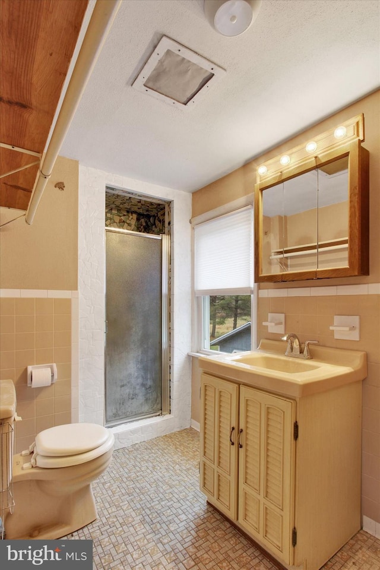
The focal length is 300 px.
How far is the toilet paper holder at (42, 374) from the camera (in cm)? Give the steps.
Endpoints: (27, 375), (57, 375)
Real size ≈ 21.3 cm
Apparent size = 57 - 27 = 30 px
Distance from the camera = focal length · real size / apparent size = 300 · 21.3 / 30 = 213.0 cm
